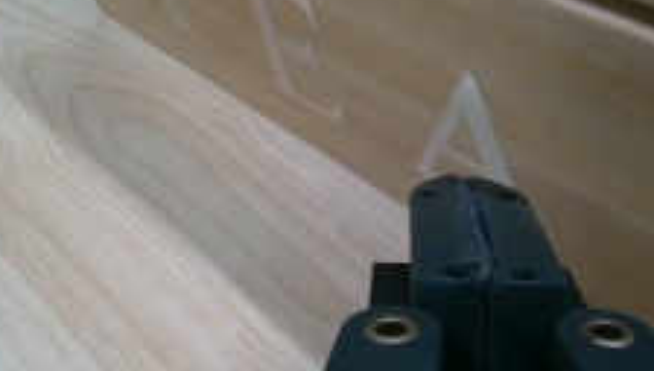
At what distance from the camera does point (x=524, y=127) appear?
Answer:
0.103 meters
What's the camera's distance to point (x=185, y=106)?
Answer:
0.197 meters
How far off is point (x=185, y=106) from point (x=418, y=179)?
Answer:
0.086 meters
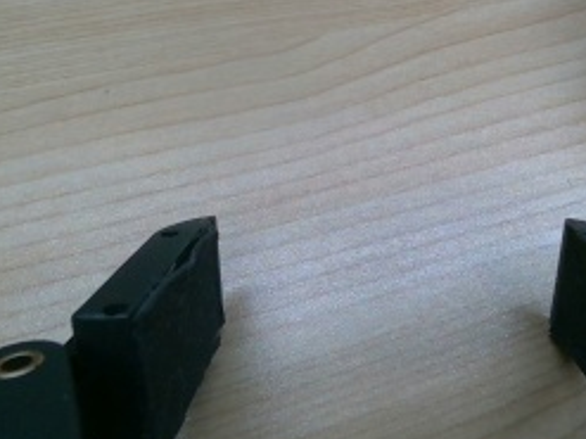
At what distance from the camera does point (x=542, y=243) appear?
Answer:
0.111 meters
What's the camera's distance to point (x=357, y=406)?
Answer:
0.097 meters
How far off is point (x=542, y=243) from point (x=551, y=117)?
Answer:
0.038 meters
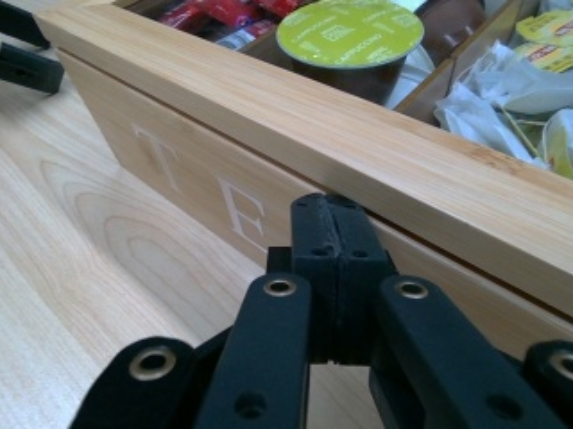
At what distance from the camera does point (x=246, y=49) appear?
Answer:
0.158 meters
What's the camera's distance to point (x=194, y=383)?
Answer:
0.057 meters
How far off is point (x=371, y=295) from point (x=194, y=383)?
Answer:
0.035 meters
